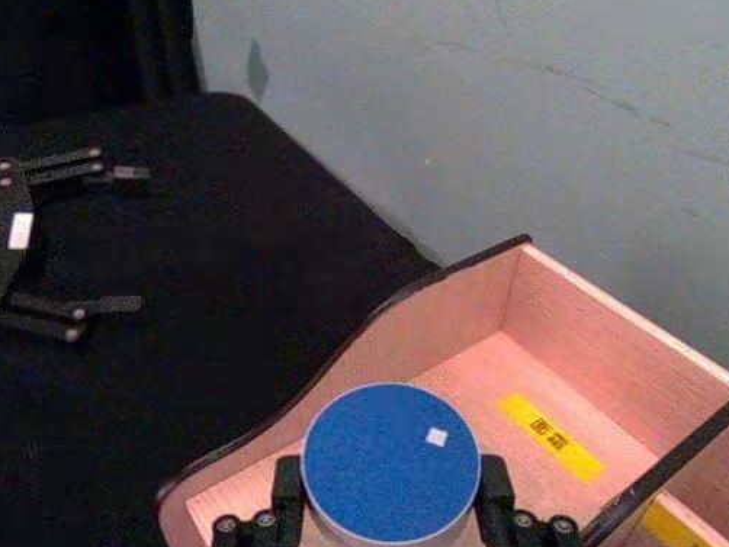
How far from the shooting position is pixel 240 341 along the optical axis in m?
0.402

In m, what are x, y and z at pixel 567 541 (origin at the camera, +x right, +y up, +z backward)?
(0.047, -0.062, -0.128)

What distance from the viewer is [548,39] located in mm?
319

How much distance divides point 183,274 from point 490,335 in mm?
270

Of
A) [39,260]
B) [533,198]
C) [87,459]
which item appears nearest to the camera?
[39,260]

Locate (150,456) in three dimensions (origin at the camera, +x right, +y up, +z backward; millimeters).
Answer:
(-124, -106, -326)

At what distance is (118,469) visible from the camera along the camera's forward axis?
31.9 centimetres

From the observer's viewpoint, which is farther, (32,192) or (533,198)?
(533,198)

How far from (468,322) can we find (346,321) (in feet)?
0.540

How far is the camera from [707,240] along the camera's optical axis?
274 mm

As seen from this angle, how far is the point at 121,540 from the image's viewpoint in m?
0.286

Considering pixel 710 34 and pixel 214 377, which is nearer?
pixel 710 34

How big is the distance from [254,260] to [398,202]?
13.6cm

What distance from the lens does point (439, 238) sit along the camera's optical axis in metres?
0.473

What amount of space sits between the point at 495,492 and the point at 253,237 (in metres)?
0.392

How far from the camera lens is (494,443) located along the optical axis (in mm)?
241

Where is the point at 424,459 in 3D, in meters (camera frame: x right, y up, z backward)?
(0.016, -0.049, -0.147)

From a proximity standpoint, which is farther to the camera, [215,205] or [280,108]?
[280,108]

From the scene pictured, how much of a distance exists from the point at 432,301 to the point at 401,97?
260mm

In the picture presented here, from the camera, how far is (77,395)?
35.9 centimetres

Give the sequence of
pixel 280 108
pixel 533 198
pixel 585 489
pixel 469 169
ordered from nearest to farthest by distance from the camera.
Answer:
pixel 585 489 → pixel 533 198 → pixel 469 169 → pixel 280 108

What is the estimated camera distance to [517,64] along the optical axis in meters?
0.344

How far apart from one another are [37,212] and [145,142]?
392mm
